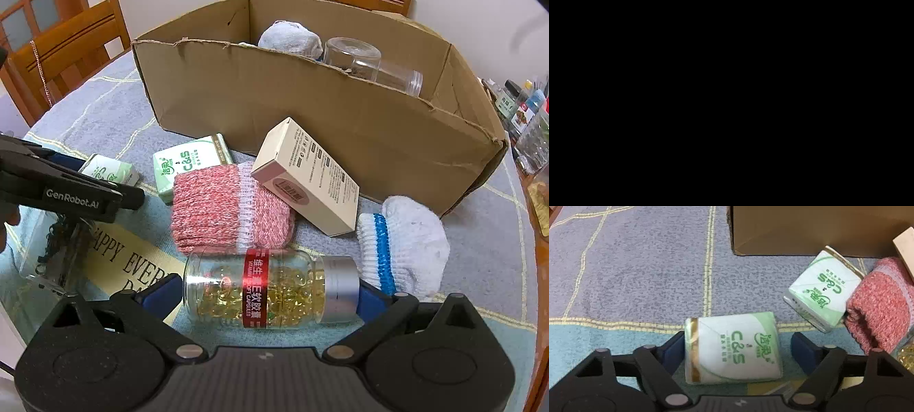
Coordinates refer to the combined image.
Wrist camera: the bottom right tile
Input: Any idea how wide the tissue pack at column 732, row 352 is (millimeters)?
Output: 61 mm.
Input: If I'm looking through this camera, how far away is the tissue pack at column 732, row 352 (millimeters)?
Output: 135 mm.
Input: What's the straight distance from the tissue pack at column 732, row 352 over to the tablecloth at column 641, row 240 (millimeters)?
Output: 150 mm.
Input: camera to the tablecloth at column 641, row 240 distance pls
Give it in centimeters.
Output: 20.5 cm.
